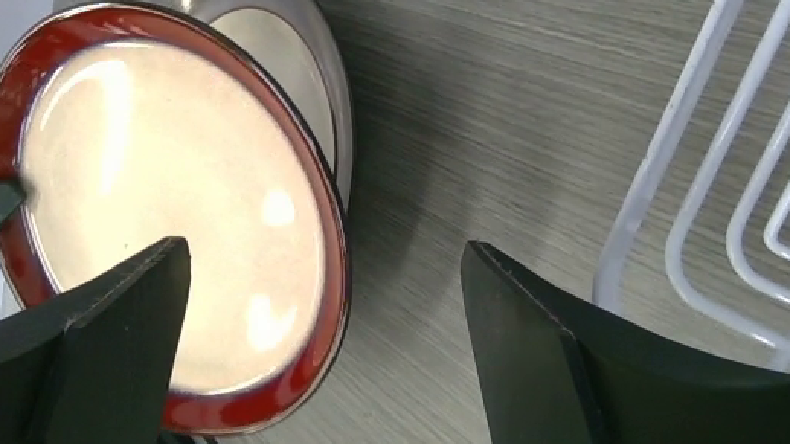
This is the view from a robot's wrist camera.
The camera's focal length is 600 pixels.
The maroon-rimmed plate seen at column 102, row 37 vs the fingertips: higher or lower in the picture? higher
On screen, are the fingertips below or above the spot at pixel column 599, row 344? above
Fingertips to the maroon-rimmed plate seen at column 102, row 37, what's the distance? about 0.159 m
